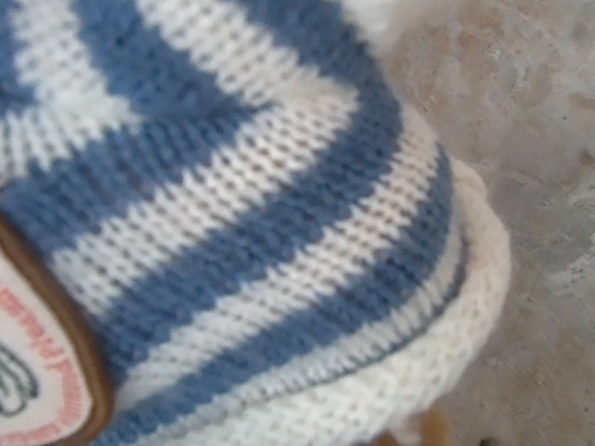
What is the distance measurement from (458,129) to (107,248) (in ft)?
0.404

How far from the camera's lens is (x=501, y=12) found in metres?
0.160

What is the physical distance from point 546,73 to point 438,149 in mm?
110

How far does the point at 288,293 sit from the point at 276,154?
0.016m

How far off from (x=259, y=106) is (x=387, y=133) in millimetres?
16

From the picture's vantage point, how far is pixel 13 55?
5.7 centimetres

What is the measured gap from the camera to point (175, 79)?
0.181 ft

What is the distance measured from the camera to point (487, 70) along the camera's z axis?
0.516 feet

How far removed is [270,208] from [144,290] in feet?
0.058

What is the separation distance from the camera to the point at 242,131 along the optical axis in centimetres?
5.7

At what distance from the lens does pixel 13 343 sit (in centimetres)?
6.7

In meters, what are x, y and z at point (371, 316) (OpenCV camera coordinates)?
(0.010, 0.011, 0.063)

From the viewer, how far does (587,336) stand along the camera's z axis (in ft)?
0.439

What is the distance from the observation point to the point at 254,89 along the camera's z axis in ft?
0.182

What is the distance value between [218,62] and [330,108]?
0.043 feet

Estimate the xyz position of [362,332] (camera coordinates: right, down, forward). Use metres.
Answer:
(0.009, 0.013, 0.064)

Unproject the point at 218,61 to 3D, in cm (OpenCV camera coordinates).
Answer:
(-0.8, -1.6, 5.4)

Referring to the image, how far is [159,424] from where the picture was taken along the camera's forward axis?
0.074m
